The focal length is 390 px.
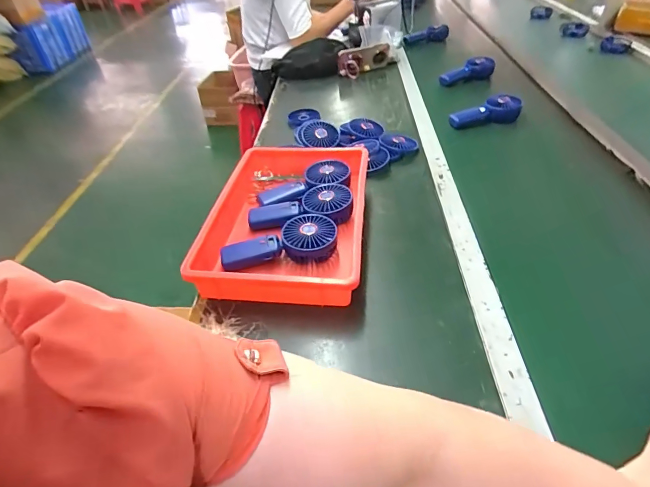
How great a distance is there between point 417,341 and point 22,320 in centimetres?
45.2

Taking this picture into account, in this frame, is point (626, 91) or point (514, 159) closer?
point (514, 159)

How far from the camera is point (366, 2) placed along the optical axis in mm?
1456

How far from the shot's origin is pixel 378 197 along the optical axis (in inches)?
29.85

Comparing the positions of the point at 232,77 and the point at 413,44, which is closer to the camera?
the point at 413,44

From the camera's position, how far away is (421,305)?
54.9 cm

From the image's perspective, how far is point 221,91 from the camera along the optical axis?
271.0 cm

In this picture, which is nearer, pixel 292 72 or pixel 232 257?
pixel 232 257

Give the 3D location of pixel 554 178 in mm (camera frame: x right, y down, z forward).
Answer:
(607, -173, 1023)

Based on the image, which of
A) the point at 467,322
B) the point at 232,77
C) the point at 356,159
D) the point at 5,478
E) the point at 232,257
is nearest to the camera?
the point at 5,478

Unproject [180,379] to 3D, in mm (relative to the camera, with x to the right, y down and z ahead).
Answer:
(-72, 68, 193)

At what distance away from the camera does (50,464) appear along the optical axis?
0.16 metres

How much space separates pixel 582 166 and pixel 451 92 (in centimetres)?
48.5

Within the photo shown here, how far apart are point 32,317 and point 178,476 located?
9.6 cm

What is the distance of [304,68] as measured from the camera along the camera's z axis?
1.32m

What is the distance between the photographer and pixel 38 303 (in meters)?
0.16

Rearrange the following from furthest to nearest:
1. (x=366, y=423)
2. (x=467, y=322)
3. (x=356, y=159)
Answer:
(x=356, y=159) → (x=467, y=322) → (x=366, y=423)

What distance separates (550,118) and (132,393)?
43.92 inches

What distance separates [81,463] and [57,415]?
0.02 metres

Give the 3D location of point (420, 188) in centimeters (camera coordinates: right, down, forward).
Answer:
(18.3, -10.6, 74.3)

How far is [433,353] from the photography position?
50.5 centimetres

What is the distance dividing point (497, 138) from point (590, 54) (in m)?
0.72

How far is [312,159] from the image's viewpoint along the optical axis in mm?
783
